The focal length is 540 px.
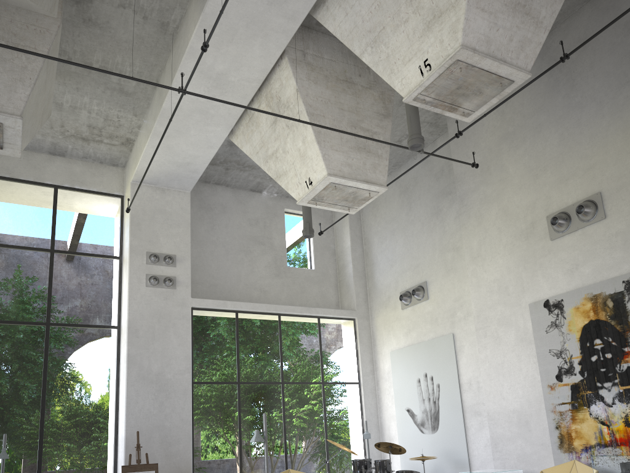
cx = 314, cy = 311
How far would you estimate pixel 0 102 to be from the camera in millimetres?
6723

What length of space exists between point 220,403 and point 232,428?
7.07 feet

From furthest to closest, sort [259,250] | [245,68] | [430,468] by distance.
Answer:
[259,250] > [430,468] > [245,68]

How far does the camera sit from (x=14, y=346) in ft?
78.3

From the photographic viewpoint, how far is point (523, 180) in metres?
10.0

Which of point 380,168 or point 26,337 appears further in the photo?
point 26,337

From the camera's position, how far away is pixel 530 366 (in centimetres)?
963

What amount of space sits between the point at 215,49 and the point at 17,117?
3309 millimetres

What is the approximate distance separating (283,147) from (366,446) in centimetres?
794

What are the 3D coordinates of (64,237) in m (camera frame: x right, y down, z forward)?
(-27.12, -8.05, 58.59)

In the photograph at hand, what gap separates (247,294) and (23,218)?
5205cm

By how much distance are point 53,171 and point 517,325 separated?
10722 millimetres

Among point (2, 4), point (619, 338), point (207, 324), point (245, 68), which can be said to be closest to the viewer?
point (2, 4)

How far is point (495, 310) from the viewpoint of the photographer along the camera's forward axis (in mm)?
10418

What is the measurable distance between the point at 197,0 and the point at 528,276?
714 centimetres

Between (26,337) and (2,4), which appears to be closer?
(2,4)

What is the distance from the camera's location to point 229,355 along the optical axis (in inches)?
1216

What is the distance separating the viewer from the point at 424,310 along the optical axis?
12.9 metres

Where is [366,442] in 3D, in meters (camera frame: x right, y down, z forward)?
(1.32, 3.37, 13.93)

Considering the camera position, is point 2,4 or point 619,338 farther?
point 619,338

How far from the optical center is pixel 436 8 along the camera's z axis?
6.38 metres

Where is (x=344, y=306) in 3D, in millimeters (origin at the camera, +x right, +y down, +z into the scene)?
(843, -151, 15273)

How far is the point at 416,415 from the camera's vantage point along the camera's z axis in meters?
12.9
